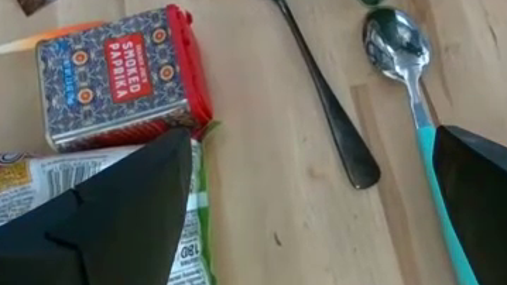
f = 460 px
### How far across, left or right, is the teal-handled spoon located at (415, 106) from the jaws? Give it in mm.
Roughly 71 millimetres to the right.

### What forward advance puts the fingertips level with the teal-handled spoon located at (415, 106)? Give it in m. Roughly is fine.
Roughly 0.16 metres ahead of the tips.

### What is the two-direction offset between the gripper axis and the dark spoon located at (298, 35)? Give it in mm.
The gripper should go 1 millimetre to the right and 24 millimetres down.

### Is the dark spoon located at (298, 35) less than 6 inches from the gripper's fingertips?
no

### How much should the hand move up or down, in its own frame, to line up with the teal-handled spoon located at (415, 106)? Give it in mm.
Go 59 millimetres down.

